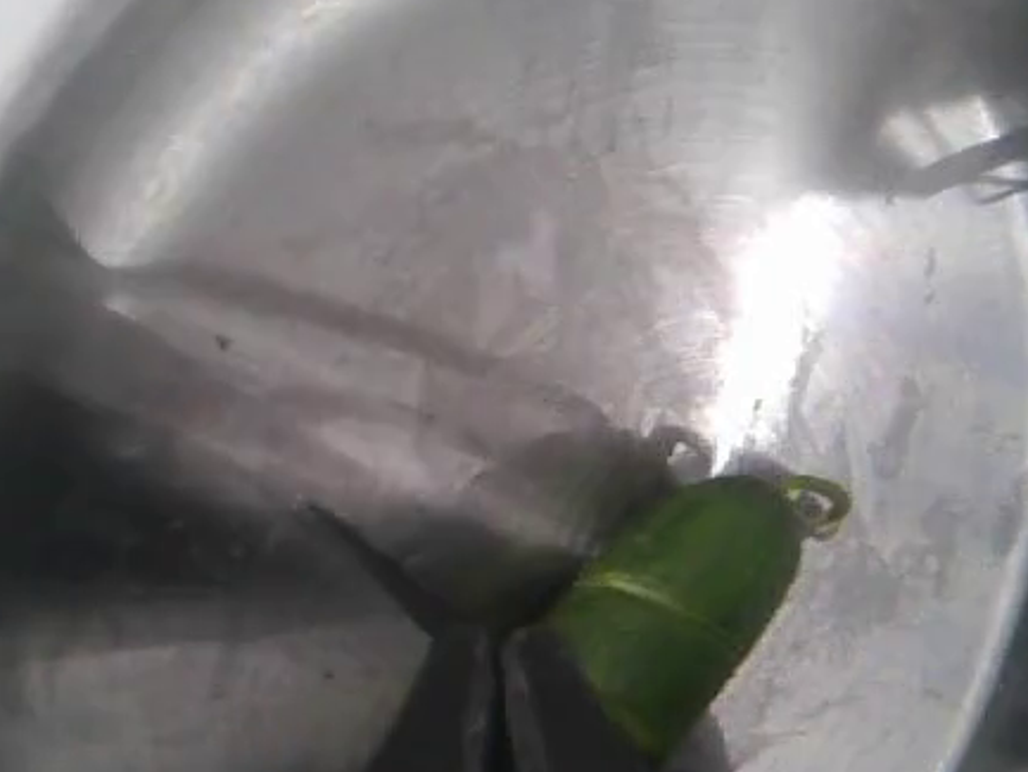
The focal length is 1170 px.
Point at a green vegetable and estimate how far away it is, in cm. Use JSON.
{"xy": [682, 590], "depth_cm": 16.4}
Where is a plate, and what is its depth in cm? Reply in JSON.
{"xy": [442, 172], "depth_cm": 14.9}
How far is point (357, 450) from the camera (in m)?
0.149
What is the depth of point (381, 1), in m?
0.141
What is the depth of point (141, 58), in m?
0.124
